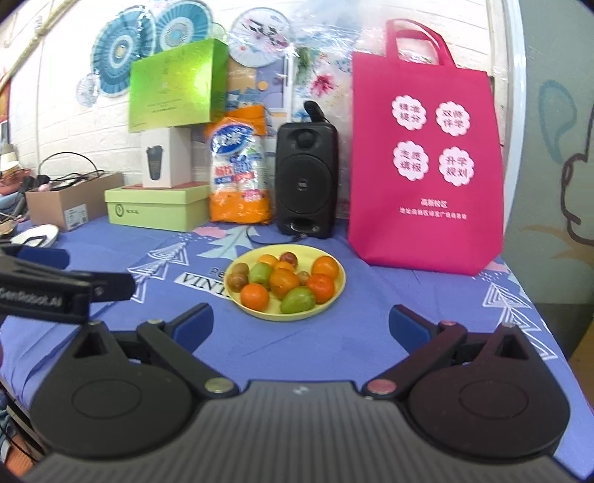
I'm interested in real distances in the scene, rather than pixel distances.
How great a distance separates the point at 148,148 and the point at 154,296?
405 millimetres

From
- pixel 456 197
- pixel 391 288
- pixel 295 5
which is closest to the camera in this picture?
pixel 391 288

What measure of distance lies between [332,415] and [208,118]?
0.622 m

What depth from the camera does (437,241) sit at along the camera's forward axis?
440mm

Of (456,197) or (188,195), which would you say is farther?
(188,195)

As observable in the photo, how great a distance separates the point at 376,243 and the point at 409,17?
1.783ft

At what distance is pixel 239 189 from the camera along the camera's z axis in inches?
23.72

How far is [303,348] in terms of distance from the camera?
0.301 meters

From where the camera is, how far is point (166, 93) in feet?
1.801

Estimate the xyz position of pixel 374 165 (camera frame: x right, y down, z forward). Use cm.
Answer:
(12.9, -12.4, 45.0)

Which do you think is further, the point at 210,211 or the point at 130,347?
the point at 210,211

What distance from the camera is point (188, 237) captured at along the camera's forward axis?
56.1 centimetres

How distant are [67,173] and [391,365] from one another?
1.245m

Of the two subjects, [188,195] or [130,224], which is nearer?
[188,195]

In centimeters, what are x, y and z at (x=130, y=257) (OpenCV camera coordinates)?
(-33.0, 3.7, 46.9)

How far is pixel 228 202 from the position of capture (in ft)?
1.992

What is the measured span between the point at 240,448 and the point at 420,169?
49.6 cm

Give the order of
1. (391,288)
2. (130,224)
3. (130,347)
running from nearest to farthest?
1. (130,347)
2. (391,288)
3. (130,224)

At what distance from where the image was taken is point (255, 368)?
271 mm

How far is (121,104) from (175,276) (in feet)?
2.149

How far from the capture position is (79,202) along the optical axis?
23.47 inches

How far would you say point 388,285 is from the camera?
408 mm

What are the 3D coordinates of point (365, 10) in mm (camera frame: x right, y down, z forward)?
(156, -536, 469)
